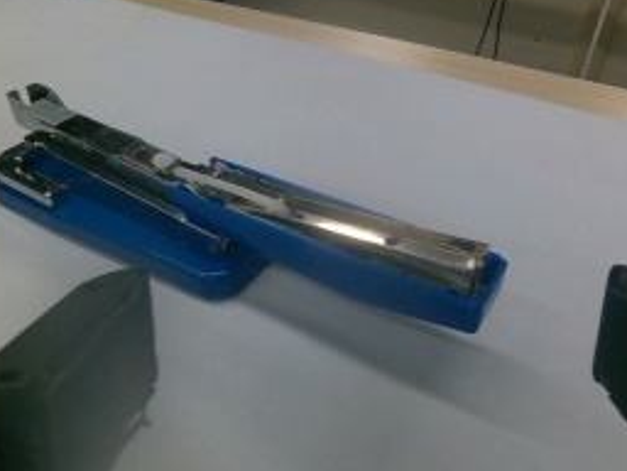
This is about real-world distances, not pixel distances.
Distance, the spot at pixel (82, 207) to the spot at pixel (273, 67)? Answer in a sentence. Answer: The spot at pixel (82, 207) and the spot at pixel (273, 67) sit about 17.9 centimetres from each other.
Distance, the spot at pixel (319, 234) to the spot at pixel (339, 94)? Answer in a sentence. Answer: The spot at pixel (319, 234) and the spot at pixel (339, 94) sit about 17.4 centimetres from each other.
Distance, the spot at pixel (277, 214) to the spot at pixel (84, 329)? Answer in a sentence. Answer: The spot at pixel (277, 214) and the spot at pixel (84, 329) sit about 10.3 centimetres from each other.
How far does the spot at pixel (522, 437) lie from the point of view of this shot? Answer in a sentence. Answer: Looking through the camera, the spot at pixel (522, 437) is about 14.5 centimetres away.
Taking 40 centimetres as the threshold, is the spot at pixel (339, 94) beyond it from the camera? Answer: no
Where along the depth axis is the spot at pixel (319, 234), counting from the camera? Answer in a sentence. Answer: In this image, the depth of the spot at pixel (319, 234) is roughly 16.3 centimetres.
